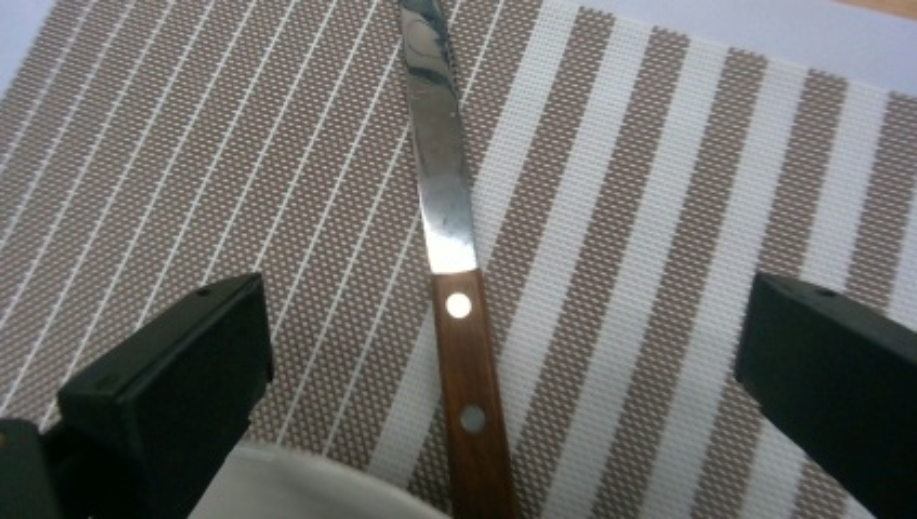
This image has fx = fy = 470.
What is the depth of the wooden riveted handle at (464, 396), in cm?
11.3
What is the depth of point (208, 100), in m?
0.143
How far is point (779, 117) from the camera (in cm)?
13.1
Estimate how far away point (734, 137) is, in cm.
13.1
